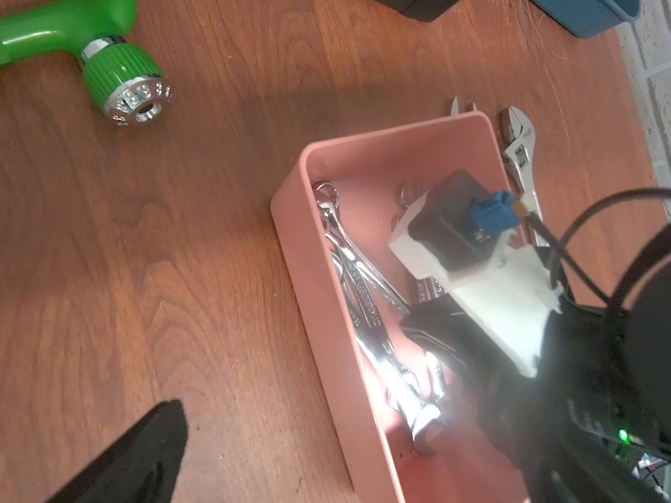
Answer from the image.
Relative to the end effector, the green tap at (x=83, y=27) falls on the left.
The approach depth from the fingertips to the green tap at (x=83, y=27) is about 14 centimetres.
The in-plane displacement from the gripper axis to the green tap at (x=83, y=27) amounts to 14 centimetres left and 8 centimetres up.
